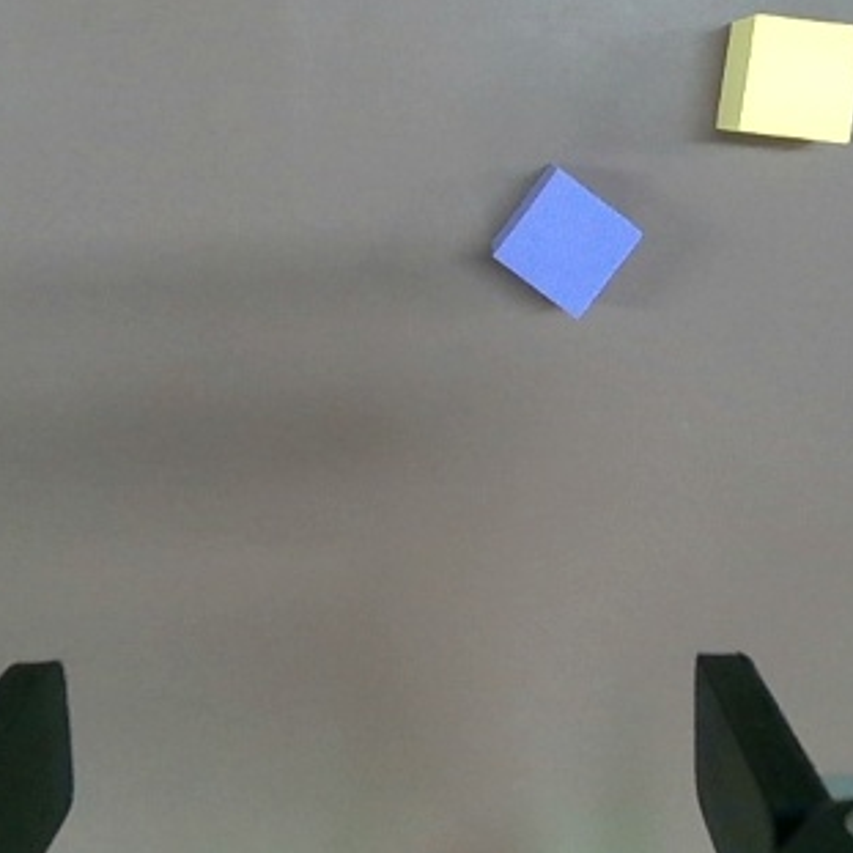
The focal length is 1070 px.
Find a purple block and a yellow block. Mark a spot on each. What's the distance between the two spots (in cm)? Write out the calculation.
Purple block: pixel (566, 242), depth ~ 58.1 cm
Yellow block: pixel (791, 80), depth ~ 56.1 cm
Difference in the image plane ~ 14.5 cm
Depth difference = 58.1 - 56.1 = 2.0 cm
Straight-line distance = sqrt(difference in the image plane**2 + depth difference**2) = sqrt(14.5**2 + 2.0**2) = 14.6 cm
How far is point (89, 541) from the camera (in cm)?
68.8
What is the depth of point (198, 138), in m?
0.638
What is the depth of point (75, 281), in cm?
65.7
